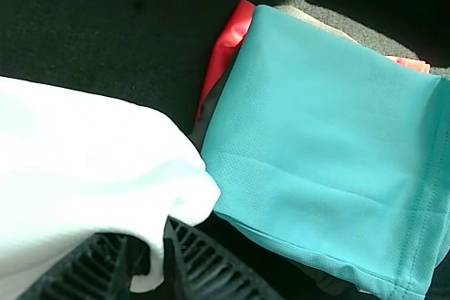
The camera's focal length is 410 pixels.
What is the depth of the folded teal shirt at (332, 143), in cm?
25.6
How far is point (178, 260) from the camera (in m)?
0.107
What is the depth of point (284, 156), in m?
0.234
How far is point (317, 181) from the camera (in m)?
0.237
